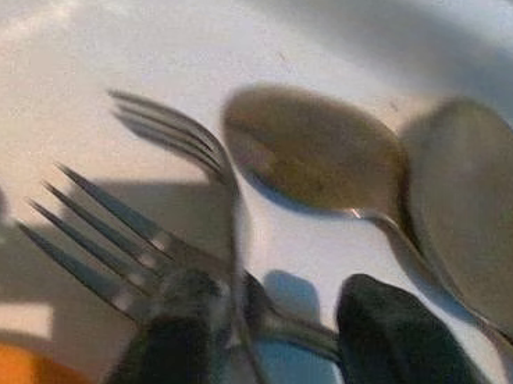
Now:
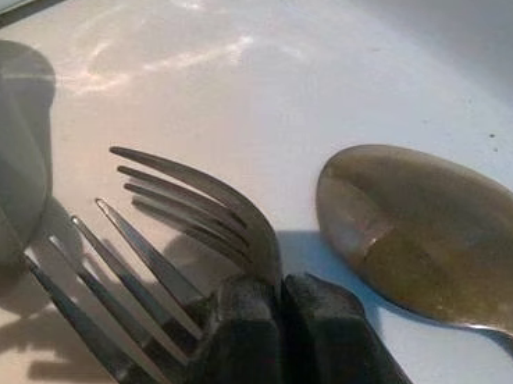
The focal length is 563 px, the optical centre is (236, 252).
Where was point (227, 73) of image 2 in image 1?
[59, 33]
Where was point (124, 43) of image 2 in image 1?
out of view
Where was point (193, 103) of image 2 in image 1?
[36, 67]
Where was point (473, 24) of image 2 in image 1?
out of view
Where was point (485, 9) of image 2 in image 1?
out of view
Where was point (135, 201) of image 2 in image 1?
moved
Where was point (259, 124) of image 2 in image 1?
[97, 76]
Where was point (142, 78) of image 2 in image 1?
out of view
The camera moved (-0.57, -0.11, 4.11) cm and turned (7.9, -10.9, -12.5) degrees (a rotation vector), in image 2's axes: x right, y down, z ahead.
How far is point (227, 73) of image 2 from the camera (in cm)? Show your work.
In image 1: (59, 33)
Lens distortion: small
Without the rotation = (59, 33) rotated by (-7.9, 10.9, 12.5) degrees = (215, 104)
Disparity in y = 104 - 73 = 31 px
Pixels from centre = 104 - 252 = -148 px
Depth = (focal length * move down - pixels from centre * move ahead) / disparity = (563 * (-0.11) - (-148) * 4.11) / 31 = (-61.93 - (-608.28)) / 31 = 546.35 / 31 = 17.6 cm
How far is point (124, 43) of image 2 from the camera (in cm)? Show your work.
In image 1: out of view, so can't triangulate
Estimated depth ≈ 19.7 cm
